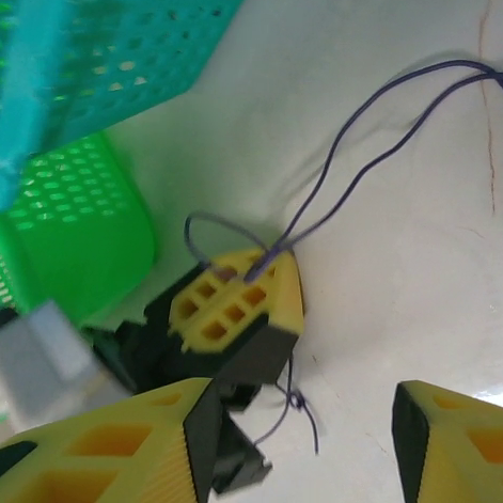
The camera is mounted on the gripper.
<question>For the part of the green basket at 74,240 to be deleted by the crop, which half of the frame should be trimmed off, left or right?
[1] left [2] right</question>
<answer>1</answer>
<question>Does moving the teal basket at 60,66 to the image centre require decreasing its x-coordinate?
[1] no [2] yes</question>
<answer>1</answer>
